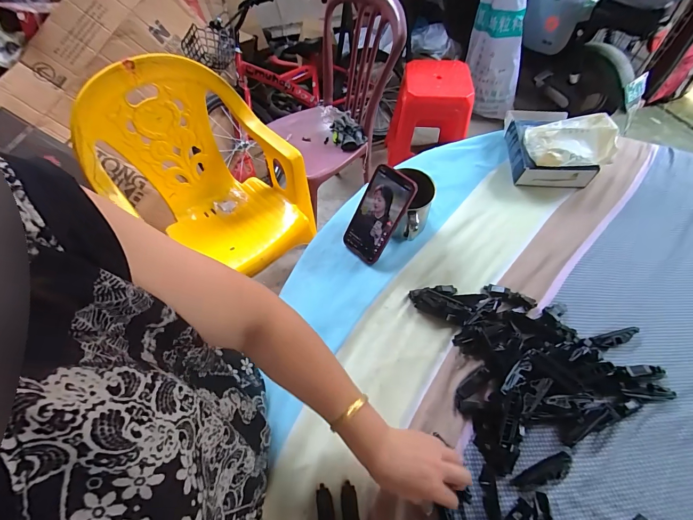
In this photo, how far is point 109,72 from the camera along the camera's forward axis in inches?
39.43

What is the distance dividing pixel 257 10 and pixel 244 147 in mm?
1180

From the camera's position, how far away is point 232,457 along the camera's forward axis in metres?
0.305

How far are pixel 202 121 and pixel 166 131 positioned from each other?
0.423 feet

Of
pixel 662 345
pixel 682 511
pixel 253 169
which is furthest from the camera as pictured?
pixel 253 169

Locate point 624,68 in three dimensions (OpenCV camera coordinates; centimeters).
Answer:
(155.7, -107.1, 189.8)

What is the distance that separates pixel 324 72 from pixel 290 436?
1.530 meters

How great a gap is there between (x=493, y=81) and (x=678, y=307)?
1931 mm

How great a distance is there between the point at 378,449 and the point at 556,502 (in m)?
0.248

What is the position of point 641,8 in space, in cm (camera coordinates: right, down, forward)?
(142.6, -121.7, 163.6)

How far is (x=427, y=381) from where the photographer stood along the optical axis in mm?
495

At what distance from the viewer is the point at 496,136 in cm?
76.9

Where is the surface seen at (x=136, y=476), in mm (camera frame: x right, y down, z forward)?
(-119, 123, 192)

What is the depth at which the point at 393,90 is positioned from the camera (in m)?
2.170

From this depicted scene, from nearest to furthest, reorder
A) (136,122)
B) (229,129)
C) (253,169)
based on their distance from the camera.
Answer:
1. (136,122)
2. (229,129)
3. (253,169)

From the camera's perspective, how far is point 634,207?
67.0cm

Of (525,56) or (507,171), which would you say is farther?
(525,56)

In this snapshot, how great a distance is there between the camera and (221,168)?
1.323 metres

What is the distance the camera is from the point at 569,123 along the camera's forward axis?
0.681 meters

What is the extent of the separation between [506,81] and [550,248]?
1.909 metres

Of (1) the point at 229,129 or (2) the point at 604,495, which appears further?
(1) the point at 229,129

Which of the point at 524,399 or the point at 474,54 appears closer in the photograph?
the point at 524,399

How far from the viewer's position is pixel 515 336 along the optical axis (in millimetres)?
504
